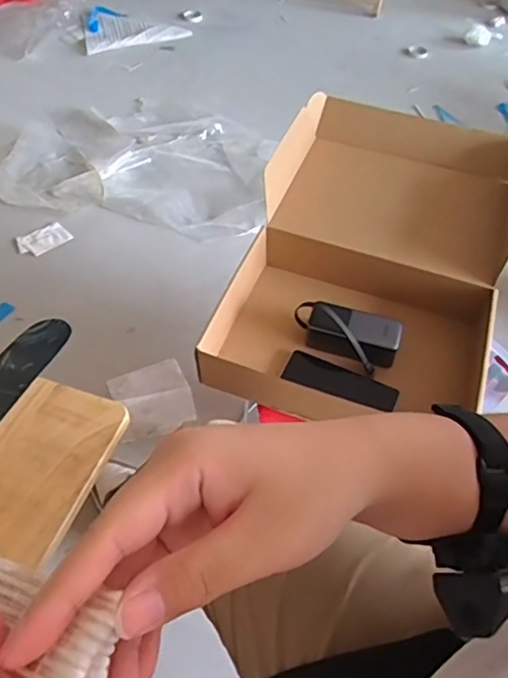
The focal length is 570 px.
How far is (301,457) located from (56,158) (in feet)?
6.150

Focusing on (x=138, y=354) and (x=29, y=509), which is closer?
(x=29, y=509)

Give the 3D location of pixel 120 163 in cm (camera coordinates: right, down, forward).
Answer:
(-43.2, -57.1, 185.3)

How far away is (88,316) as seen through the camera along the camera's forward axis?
142.7 centimetres

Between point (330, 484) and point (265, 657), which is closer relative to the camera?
point (330, 484)

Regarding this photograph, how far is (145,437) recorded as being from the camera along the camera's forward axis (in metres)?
1.285

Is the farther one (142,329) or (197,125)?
(197,125)

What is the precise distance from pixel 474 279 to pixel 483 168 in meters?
0.284

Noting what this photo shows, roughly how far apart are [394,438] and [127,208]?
1.547 metres

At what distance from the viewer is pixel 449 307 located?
871 millimetres

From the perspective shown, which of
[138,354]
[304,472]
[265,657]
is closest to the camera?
[304,472]

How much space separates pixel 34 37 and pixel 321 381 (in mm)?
2358

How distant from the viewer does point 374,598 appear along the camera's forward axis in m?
0.487

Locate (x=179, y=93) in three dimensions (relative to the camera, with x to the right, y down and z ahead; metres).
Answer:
(-0.295, -0.980, 2.243)

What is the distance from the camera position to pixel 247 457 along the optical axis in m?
0.240

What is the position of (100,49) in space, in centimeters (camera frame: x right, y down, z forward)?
(-65.4, -123.4, 240.7)

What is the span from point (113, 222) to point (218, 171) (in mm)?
380

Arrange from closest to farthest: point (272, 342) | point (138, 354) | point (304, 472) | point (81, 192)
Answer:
1. point (304, 472)
2. point (272, 342)
3. point (138, 354)
4. point (81, 192)

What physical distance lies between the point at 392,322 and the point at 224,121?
1340mm

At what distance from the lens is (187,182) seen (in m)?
1.783

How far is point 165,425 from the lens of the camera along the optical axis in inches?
50.43

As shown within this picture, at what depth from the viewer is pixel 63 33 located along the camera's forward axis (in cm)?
248.0

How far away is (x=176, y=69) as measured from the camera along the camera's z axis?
7.422 feet
